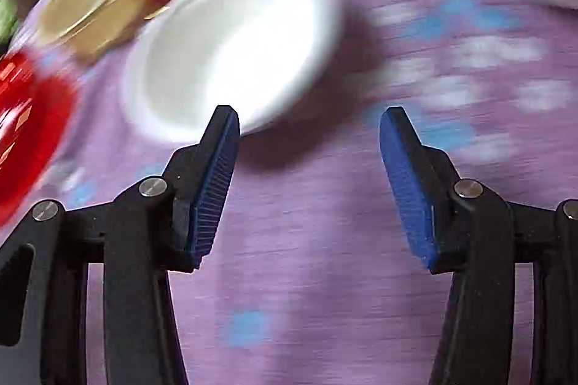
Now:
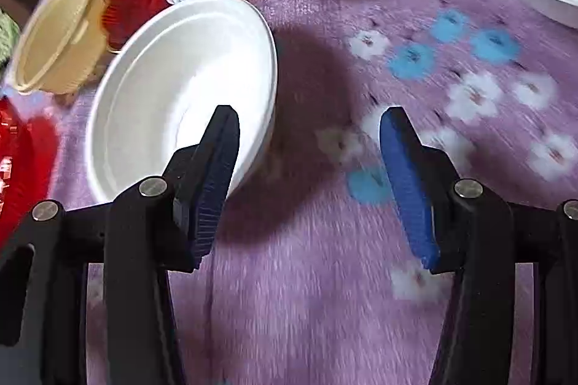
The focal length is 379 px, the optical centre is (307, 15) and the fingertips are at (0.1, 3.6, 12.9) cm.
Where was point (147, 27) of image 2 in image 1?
out of view
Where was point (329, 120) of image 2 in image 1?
[354, 68]
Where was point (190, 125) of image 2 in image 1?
[229, 74]
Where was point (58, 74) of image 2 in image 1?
[87, 30]
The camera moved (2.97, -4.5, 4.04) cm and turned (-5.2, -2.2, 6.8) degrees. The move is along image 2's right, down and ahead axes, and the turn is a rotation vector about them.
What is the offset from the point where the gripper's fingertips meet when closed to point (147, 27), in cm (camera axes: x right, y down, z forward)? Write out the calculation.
Same point in image 1: out of view, so can't triangulate
Depth by eye ≈ 22.1 cm
Right of the camera ≈ -10.0 cm
Down from the camera ≈ 0.7 cm
Offset = (right, down, depth) - fingertips = (-10.0, 0.7, 22.1) - (0.1, 3.6, 12.9) = (-10.1, -2.9, 9.2) cm
Between the fingers? no
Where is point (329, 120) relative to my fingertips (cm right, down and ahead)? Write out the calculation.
Same point in image 1: (354, 68)
Lens distortion: small
With the camera's turn undone = (354, 68) rotated by (5.2, 2.2, -6.8) degrees = (372, 27)
Shift in y = 27 - 120 = -93 px
Pixels from centre = 27 - 15 = 12 px
Depth = (focal length * move down - pixels from centre * move ahead) / shift = (379 * (-4.5) - 12 * 4.04) / (-93) = (-1705.5 - 48.48) / (-93) = -1753.98 / (-93) = 18.9 cm
Right of the camera ≈ 1.1 cm
Down from the camera ≈ 5.4 cm
Offset = (right, down, depth) - fingertips = (1.1, 5.4, 18.9) - (0.1, 3.6, 12.9) = (1.0, 1.8, 6.0) cm
Between the fingers? no
